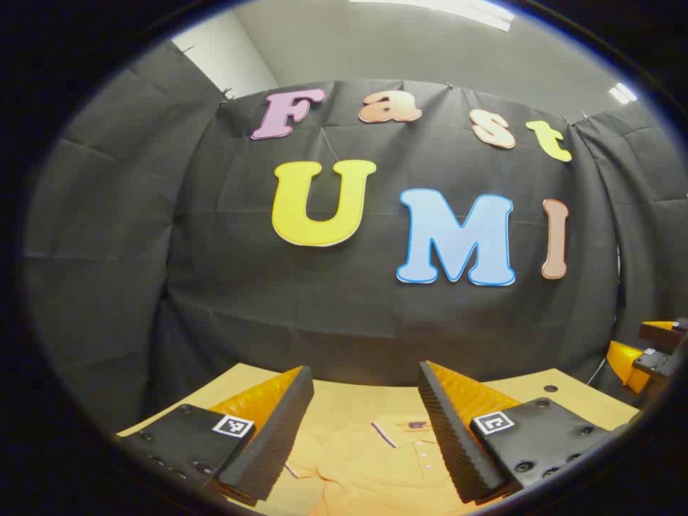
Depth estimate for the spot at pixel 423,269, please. 0.660 m.
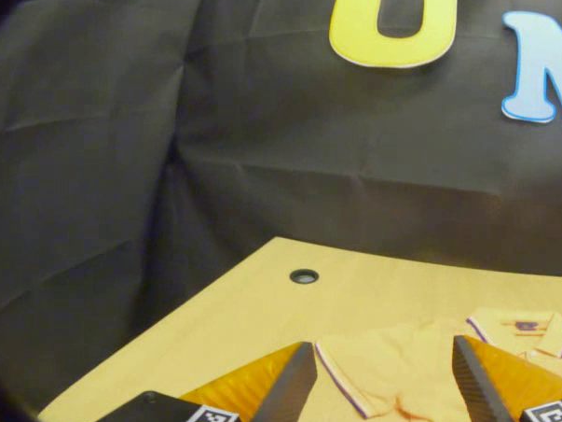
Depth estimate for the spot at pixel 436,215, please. 0.592 m.
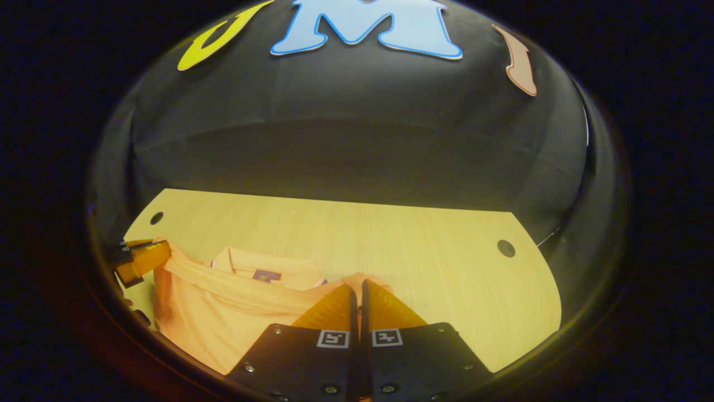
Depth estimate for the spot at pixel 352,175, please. 0.338 m.
